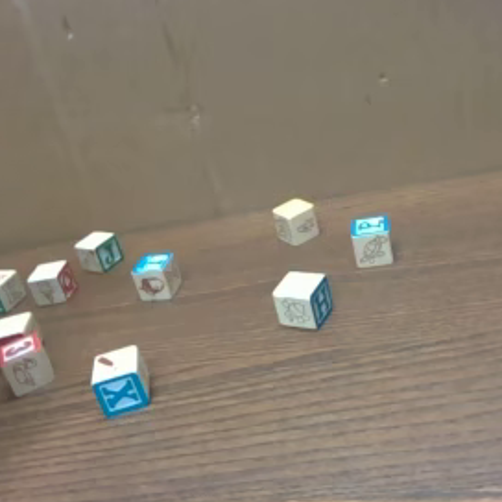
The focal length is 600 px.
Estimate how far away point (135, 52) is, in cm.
59.3
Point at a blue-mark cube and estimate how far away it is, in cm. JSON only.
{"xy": [119, 366], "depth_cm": 39.8}
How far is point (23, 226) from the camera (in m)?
0.706
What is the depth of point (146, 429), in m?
0.381
